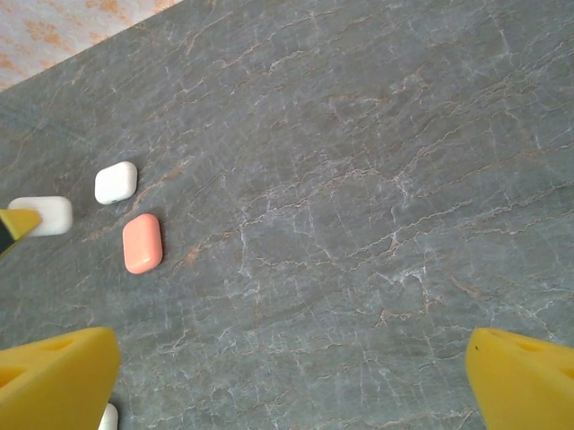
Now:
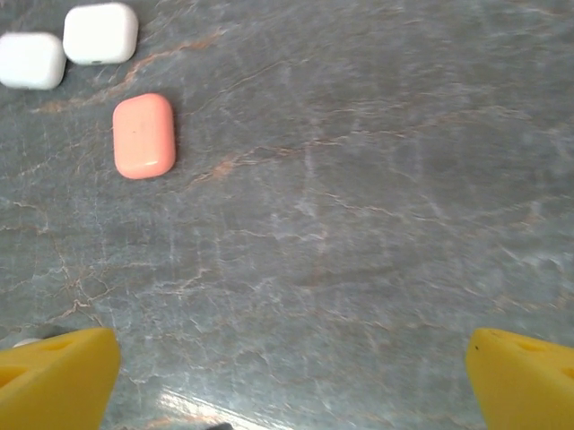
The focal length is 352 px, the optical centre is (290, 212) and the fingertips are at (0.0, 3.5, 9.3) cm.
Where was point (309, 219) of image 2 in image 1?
[248, 279]
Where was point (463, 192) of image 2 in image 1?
[344, 236]
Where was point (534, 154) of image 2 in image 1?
[386, 198]
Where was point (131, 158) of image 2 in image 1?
[133, 259]
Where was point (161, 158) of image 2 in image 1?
[151, 255]
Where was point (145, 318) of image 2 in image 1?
[153, 375]
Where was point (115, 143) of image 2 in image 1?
[124, 251]
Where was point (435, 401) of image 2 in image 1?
[350, 408]
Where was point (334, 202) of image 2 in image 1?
[262, 263]
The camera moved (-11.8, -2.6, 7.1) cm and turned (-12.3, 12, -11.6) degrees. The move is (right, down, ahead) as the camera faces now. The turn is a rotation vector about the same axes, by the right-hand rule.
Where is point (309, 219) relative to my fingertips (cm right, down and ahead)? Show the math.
Same point in image 1: (248, 279)
Lens distortion: small
Corrected for the turn = (248, 279) rotated by (12.3, -12, 11.6) degrees = (166, 187)
Parallax in x = 166 - 309 = -143 px
Pixels from centre = 166 - 290 = -124 px
Depth = (focal length * move right - pixels from centre * move ahead) / parallax = (352 * (-11.8) - (-124) * 7.1) / (-143) = (-4153.6 - (-880.4)) / (-143) = -3273.2 / (-143) = 22.9 cm
Right of the camera = (x - centre x) * depth / focal length = (309 - 290) * 22.9 / 352 = 1.2 cm
Down from the camera = (y - centre y) * depth / focal length = (219 - 212) * 22.9 / 352 = 0.5 cm
From the fingertips = (right, down, depth) - fingertips = (1.2, 0.5, 22.9) - (0.0, 3.5, 9.3) = (1.2, -3.0, 13.6) cm
Would the fingertips close on that exact spot? no
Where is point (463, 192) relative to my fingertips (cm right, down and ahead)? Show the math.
Same point in image 1: (344, 236)
Lens distortion: small
Corrected for the turn = (344, 236) rotated by (12.3, -12, 11.6) degrees = (272, 163)
Parallax in x = 272 - 463 = -191 px
Pixels from centre = 272 - 290 = -18 px
Depth = (focal length * move right - pixels from centre * move ahead) / parallax = (352 * (-11.8) - (-18) * 7.1) / (-191) = (-4153.6 - (-127.8)) / (-191) = -4025.8 / (-191) = 21.1 cm
Right of the camera = (x - centre x) * depth / focal length = (463 - 290) * 21.1 / 352 = 10.4 cm
Down from the camera = (y - centre y) * depth / focal length = (192 - 212) * 21.1 / 352 = -1.2 cm
From the fingertips = (right, down, depth) - fingertips = (10.4, -1.2, 21.1) - (0.0, 3.5, 9.3) = (10.4, -4.7, 11.8) cm
Would the fingertips close on that exact spot? no
